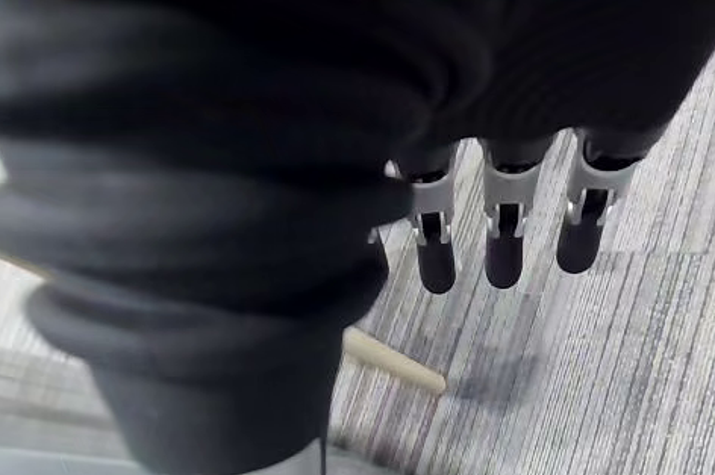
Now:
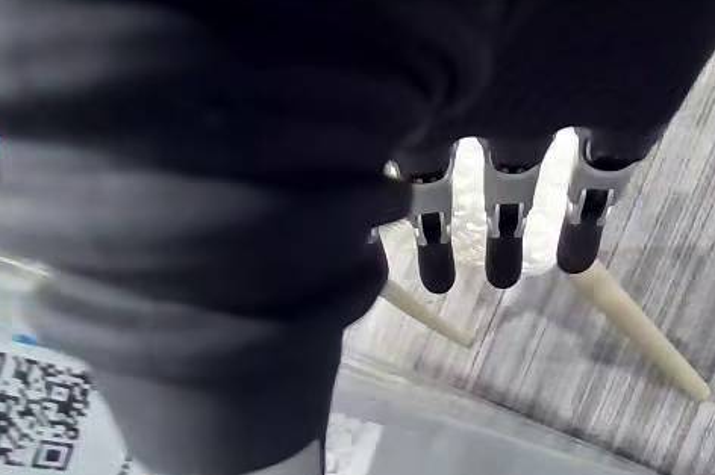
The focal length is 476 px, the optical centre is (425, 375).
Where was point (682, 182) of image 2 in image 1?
hidden
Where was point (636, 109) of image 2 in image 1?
on the gripper
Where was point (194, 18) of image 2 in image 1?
on the gripper
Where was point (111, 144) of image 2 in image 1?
on the gripper
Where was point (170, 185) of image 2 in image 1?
on the gripper
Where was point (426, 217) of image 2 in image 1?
on the gripper
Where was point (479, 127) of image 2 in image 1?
on the gripper
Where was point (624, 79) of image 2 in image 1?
on the gripper
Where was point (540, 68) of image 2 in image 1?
on the gripper
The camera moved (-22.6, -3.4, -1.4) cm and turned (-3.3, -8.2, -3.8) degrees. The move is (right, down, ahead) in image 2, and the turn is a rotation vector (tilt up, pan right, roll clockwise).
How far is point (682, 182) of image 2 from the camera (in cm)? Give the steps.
Same point in image 1: hidden, so can't triangulate
Estimated depth ≈ 64.2 cm
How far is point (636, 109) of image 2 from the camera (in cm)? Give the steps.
Same point in image 1: it moves with the camera, so can't triangulate
Estimated depth ≈ 8.3 cm
